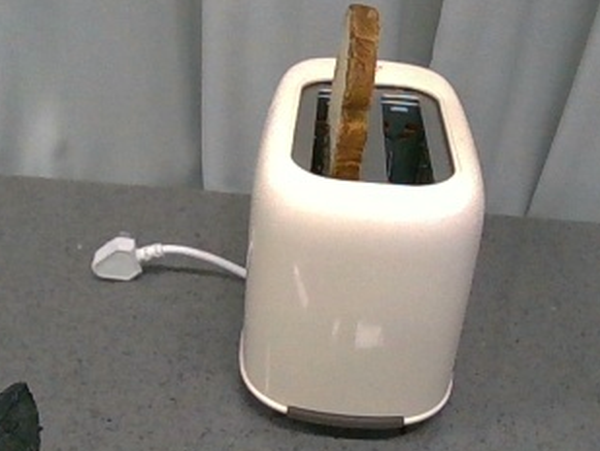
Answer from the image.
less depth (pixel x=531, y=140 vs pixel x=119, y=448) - pixel x=119, y=448
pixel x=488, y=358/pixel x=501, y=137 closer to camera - pixel x=488, y=358
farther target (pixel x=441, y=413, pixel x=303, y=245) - pixel x=441, y=413
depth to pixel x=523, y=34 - 640 millimetres
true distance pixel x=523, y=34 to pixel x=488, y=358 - 270 millimetres
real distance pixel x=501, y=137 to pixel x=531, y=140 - 27 millimetres
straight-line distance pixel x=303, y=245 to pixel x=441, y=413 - 169 millimetres
